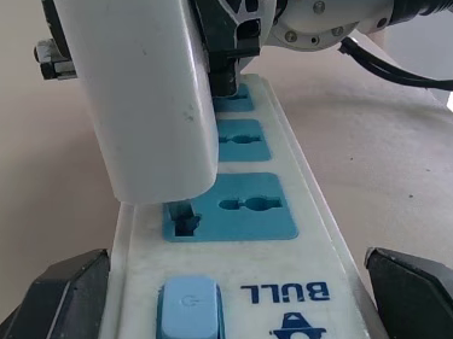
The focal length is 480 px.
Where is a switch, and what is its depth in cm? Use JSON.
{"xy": [187, 316], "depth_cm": 9.2}
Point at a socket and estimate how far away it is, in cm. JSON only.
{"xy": [228, 210], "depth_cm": 13.2}
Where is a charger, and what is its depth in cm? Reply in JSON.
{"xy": [150, 74], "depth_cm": 8.8}
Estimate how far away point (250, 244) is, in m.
0.118
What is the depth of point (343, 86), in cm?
30.5
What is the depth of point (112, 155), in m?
0.104
